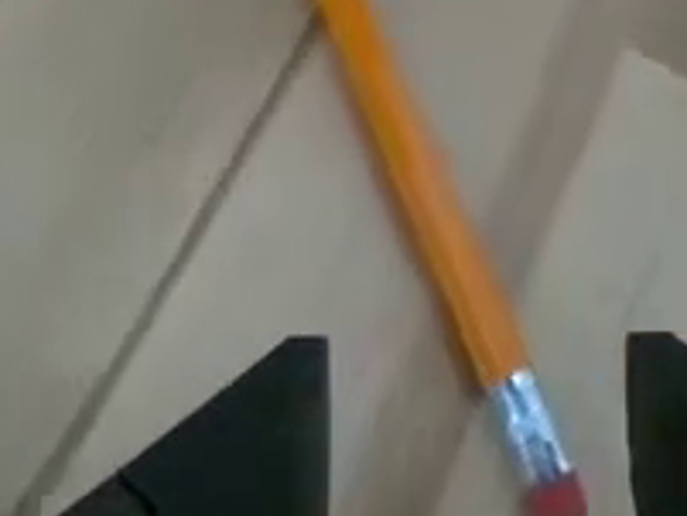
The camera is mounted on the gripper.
Less than 30 centimetres from the camera: is that where the point at (405,5) is? Reply YES or NO.
Answer:
YES
Report the point-to-point distance between the point at (405,5) and the point at (52,480). A rough figure will do. Spell it out.
Answer:
nine centimetres
What is the depth value of the point at (70,22)? A rough figure will do. Spell it out.
Answer:
sixteen centimetres
How far off is the point at (46,134) from whoever took this picture? A rough figure will do. Spell it out.
Answer:
fifteen centimetres
Not the pixel distance, the real one: how far is the point at (70,22) from the point at (504,59)? A rough figure will do. Spell it out.
Answer:
seven centimetres
Distance from camera to the point at (90,459): does it exceed 20 centimetres? Reply YES or NO.
Answer:
NO
Which object, the point at (52,480) or the point at (504,59), has more distance to the camera?
Answer:
the point at (504,59)
